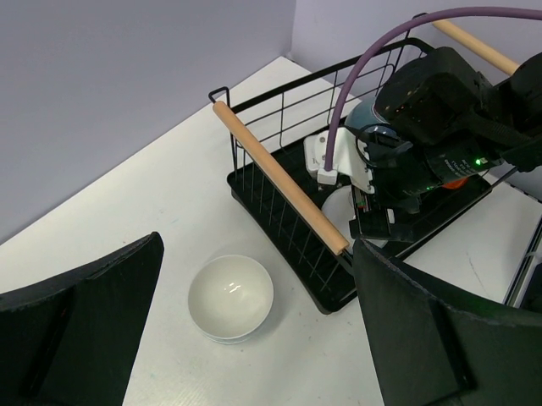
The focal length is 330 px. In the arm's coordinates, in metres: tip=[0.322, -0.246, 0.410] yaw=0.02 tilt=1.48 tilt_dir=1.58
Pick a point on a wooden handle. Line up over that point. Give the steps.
Wooden handle: pixel (277, 175)
Going straight down, the gripper lands at: (250, 372)
Error right in the picture ≈ 0.021 m
Error up in the picture ≈ 0.171 m
Picture right, in the arm's axes = (cos(yaw), sin(yaw)) = (cos(0.02), sin(0.02)) = (1.000, 0.020)
Picture up, in the arm's axes = (-sin(yaw), cos(yaw)) = (-0.020, 1.000)
Move = error right × picture right + error up × picture up = 0.021 × (1.000, 0.020) + 0.171 × (-0.020, 1.000) = (0.018, 0.171) m
Goal = tip + move = (0.322, -0.246) + (0.018, 0.171) = (0.340, -0.075) m
Distance to move = √(0.018² + 0.171²) = 0.172 m
Lined up to begin with (within 0.02 m)? 0.172 ≥ 0.02, so no
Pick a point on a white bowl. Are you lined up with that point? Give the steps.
White bowl: pixel (230, 293)
Going straight down, the gripper lands at: (250, 372)
Error right in the picture ≈ -0.034 m
Error up in the picture ≈ 0.100 m
Picture right, in the arm's axes = (cos(yaw), sin(yaw)) = (cos(0.02), sin(0.02)) = (1.000, 0.020)
Picture up, in the arm's axes = (-sin(yaw), cos(yaw)) = (-0.020, 1.000)
Move = error right × picture right + error up × picture up = -0.034 × (1.000, 0.020) + 0.100 × (-0.020, 1.000) = (-0.036, 0.099) m
Goal = tip + move = (0.322, -0.246) + (-0.036, 0.099) = (0.286, -0.147) m
Distance to move = √((-0.036)² + 0.099²) = 0.105 m
Lined up (within 0.02 m)? 0.105 ≥ 0.02, so no
